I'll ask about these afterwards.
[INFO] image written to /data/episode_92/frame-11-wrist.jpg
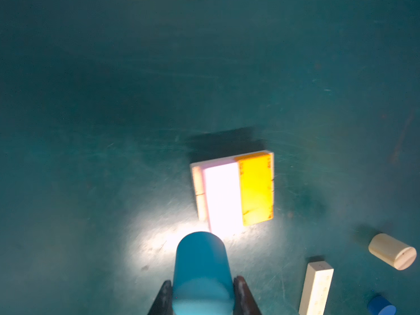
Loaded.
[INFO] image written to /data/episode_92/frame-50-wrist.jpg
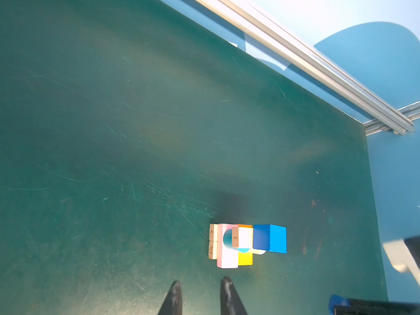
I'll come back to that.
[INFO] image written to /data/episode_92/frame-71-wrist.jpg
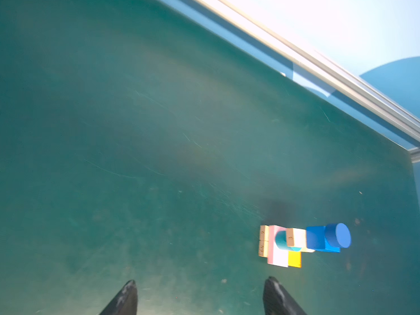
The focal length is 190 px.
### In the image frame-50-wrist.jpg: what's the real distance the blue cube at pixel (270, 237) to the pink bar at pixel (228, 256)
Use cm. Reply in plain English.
Looks like 8 cm.

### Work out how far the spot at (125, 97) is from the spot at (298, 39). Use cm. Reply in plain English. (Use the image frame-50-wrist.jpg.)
Best guess: 34 cm.

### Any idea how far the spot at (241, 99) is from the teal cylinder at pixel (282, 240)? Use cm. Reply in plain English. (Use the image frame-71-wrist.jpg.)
Just about 27 cm.

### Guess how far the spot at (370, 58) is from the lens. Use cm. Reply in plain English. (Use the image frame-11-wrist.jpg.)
Its depth is about 20 cm.

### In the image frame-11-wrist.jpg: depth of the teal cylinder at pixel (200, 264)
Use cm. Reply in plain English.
The camera is 9 cm from the teal cylinder at pixel (200, 264).

